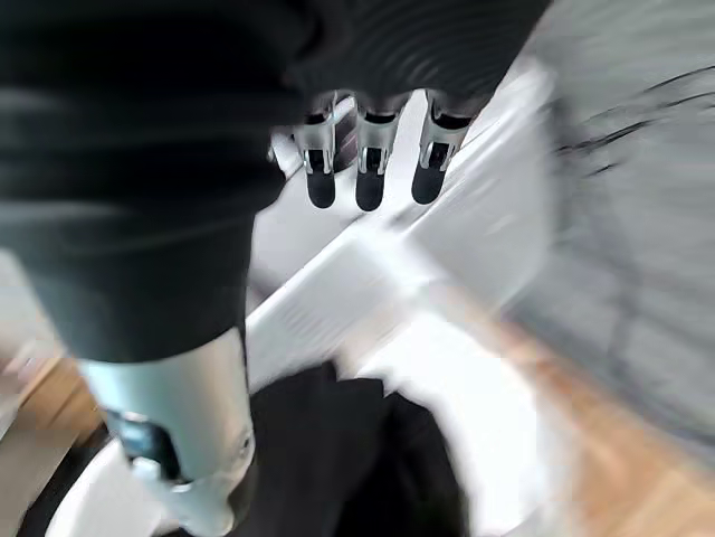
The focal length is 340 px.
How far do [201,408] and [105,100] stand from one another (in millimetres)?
58

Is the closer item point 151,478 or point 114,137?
point 114,137

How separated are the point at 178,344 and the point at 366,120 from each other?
0.139 m

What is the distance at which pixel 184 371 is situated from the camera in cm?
6.6

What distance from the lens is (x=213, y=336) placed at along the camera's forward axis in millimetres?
68

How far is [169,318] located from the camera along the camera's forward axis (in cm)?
6.0

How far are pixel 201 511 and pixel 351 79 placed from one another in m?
0.101

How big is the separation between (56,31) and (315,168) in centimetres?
14.3

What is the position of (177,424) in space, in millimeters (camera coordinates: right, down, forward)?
(-35, 29, 70)

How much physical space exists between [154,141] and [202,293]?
0.026m

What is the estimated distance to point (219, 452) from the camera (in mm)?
78

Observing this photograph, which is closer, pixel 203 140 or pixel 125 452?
pixel 203 140

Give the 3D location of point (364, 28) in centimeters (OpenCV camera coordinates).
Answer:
(0.3, -4.1, 5.5)

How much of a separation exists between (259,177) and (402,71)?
3.5cm

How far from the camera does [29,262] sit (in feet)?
0.175

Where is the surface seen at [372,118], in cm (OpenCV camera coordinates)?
(1.1, -7.7, 15.9)

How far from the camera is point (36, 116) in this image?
0.042m

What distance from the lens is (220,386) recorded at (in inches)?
2.87

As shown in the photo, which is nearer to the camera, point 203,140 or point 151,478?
point 203,140

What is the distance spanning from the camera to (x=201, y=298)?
62 mm

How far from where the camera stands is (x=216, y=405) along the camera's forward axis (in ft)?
0.241
